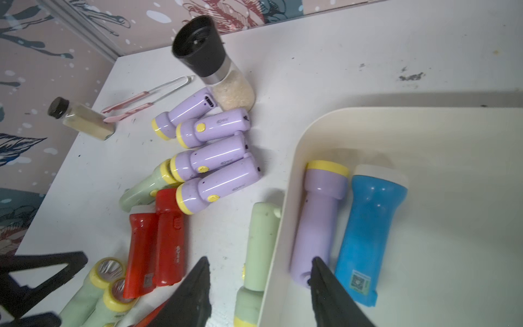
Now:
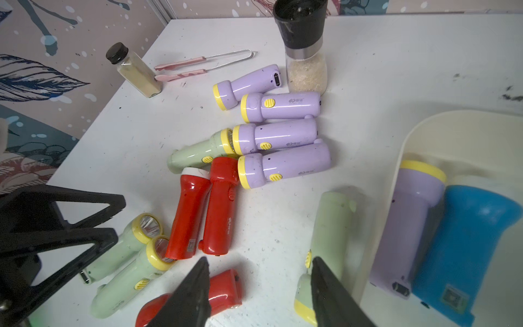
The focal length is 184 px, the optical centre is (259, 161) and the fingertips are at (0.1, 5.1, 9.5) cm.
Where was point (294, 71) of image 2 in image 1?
[215, 94]
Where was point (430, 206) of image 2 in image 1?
[337, 199]
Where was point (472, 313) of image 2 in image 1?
[376, 292]
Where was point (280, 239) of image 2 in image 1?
[228, 255]
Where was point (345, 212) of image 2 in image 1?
[270, 220]
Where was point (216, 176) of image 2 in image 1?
[160, 209]
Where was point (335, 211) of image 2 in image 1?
[261, 221]
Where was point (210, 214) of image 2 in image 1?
[160, 247]
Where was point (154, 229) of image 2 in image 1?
[116, 270]
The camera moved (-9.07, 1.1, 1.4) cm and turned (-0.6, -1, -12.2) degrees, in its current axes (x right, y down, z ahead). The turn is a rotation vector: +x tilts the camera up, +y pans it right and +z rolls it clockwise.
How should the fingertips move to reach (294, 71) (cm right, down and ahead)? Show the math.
Same point in image 1: (215, 94)
Lens distortion: small
With the camera's turn undone = (215, 94) rotated by (0.6, 1, 12.2) degrees = (234, 85)
Parallax in x = 234 − 294 = -60 px
Pixels from centre = 234 − 259 = -25 px
Depth = (focal length × move right − pixels from centre × move ahead) ÷ parallax = (184 × (-9.07) − (-25) × 1.4) ÷ (-60) = (-1668.88 − (-35)) ÷ (-60) = -1633.88 ÷ (-60) = 27.2 cm
Right of the camera ≈ 5.1 cm
Down from the camera ≈ -12.5 cm
From the fingertips = (right, down, depth) − fingertips = (5.1, -12.5, 27.2) − (0.1, 5.1, 9.5) = (5.0, -17.6, 17.7) cm
Between the fingers? no
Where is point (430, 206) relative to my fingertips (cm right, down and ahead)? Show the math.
Same point in image 1: (337, 199)
Lens distortion: small
With the camera's turn undone = (337, 199) rotated by (0.6, 1, 12.2) degrees = (331, 213)
Parallax in x = 331 − 430 = -99 px
Pixels from centre = 331 − 259 = 72 px
Depth = (focal length × move right − pixels from centre × move ahead) ÷ parallax = (184 × (-9.07) − 72 × 1.4) ÷ (-99) = (-1668.88 − 100.8) ÷ (-99) = -1769.68 ÷ (-99) = 17.9 cm
Right of the camera ≈ 16.7 cm
Down from the camera ≈ 4.1 cm
From the fingertips = (right, down, depth) − fingertips = (16.7, 4.1, 17.9) − (0.1, 5.1, 9.5) = (16.6, -1.0, 8.4) cm
Between the fingers? no
